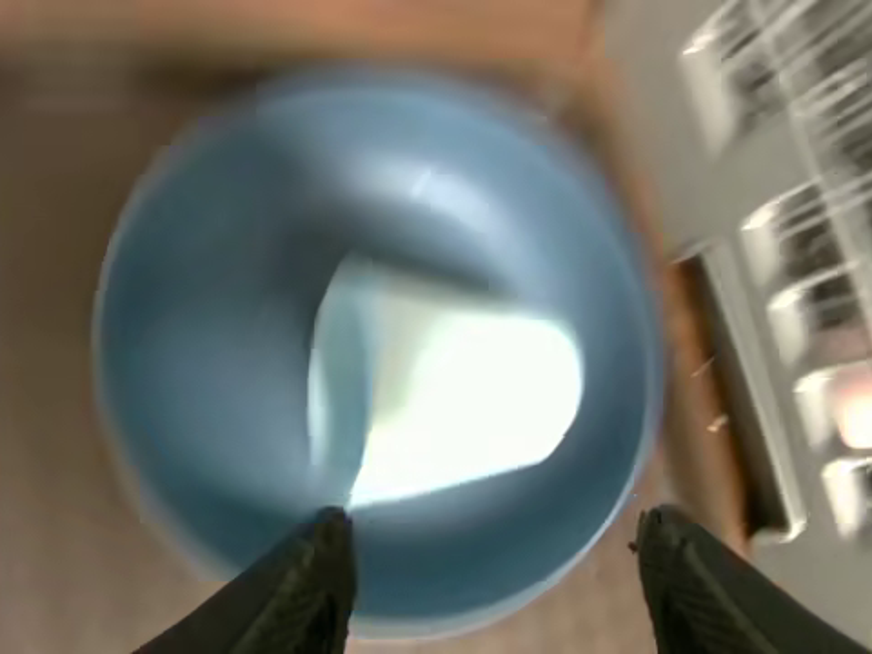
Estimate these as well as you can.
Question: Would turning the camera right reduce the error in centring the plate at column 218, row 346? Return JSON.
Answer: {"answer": "no"}

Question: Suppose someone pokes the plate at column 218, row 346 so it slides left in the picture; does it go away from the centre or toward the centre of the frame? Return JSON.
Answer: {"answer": "away from the centre"}

